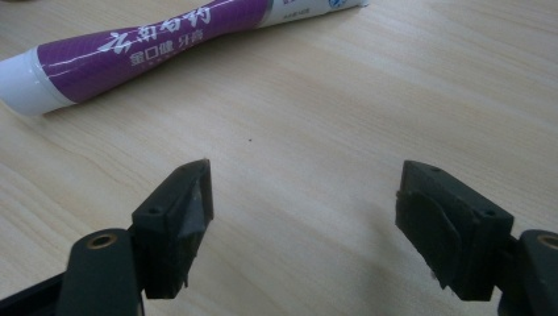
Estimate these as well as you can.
Question: which is nearer, point (515, 111) or point (383, 279)
Answer: point (383, 279)

Question: which is nearer, point (467, 220) or point (236, 291)
Answer: point (467, 220)

Question: which is nearer, point (271, 265) or point (187, 186)
Answer: point (187, 186)

Question: What is the distance between the camera and point (45, 91)?
Answer: ~13 centimetres

Question: Using depth, how far is point (236, 291) from point (383, 279)?
Answer: ~6 centimetres

